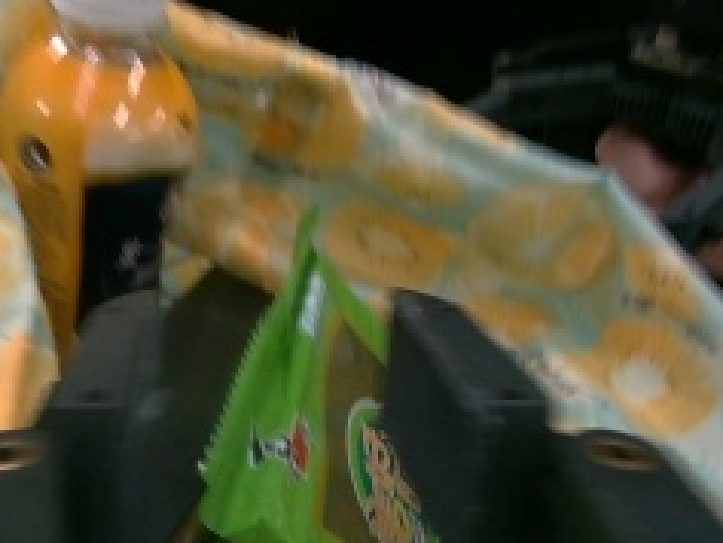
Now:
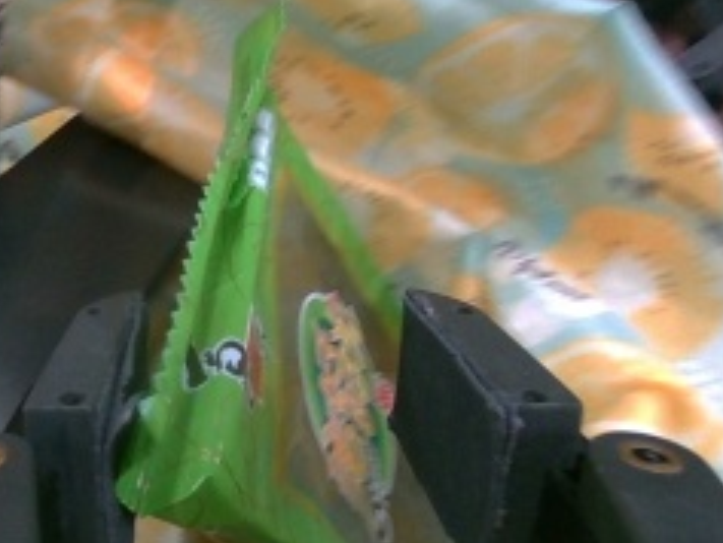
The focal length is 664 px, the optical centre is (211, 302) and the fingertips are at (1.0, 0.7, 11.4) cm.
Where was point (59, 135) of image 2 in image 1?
[205, 282]
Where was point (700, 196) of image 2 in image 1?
[680, 308]
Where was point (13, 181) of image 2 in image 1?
[171, 315]
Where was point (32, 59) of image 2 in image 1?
[184, 228]
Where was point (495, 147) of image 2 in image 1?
[534, 277]
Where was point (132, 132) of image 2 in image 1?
[255, 278]
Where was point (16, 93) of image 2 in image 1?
[173, 250]
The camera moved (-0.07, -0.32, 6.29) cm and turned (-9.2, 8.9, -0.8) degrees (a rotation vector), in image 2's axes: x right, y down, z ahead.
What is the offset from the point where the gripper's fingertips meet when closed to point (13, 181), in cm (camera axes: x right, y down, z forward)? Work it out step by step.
Match in image 1: (171, 315)
Lens distortion: small
Corrected for the turn = (171, 315) rotated by (9.2, -8.9, 0.8) degrees = (65, 205)
Parallax in x = 65 - 13 = 52 px
Pixels from centre = 65 - 211 = -146 px
Depth = (focal length × move right - pixels from centre × move ahead) / parallax = (664 × (-0.07) - (-146) × 6.29) / 52 = (-46.48 - (-918.34)) / 52 = 871.86 / 52 = 16.8 cm
Right of the camera = (x - centre x) × depth / focal length = (13 - 211) × 16.8 / 664 = -5.0 cm
Down from the camera = (y - centre y) × depth / focal length = (181 - 302) × 16.8 / 664 = -3.1 cm
From the fingertips = (right, down, depth) - fingertips = (-5.0, -3.1, 16.8) - (1.0, 0.7, 11.4) = (-6.0, -3.8, 5.4) cm
Between the fingers? no
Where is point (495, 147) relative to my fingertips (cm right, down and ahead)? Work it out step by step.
Match in image 1: (534, 277)
Lens distortion: small
Corrected for the turn = (534, 277) rotated by (9.2, -8.9, 0.8) degrees = (420, 177)
Parallax in x = 420 - 495 = -75 px
Pixels from centre = 420 - 211 = 209 px
Depth = (focal length × move right - pixels from centre × move ahead) / parallax = (664 × (-0.07) - 209 × 6.29) / (-75) = (-46.48 - 1314.61) / (-75) = -1361.09 / (-75) = 18.1 cm
Right of the camera = (x - centre x) × depth / focal length = (495 - 211) × 18.1 / 664 = 7.7 cm
Down from the camera = (y - centre y) × depth / focal length = (147 - 302) × 18.1 / 664 = -4.2 cm
From the fingertips = (right, down, depth) - fingertips = (7.7, -4.2, 18.1) - (1.0, 0.7, 11.4) = (6.7, -4.9, 6.7) cm
Between the fingers? no
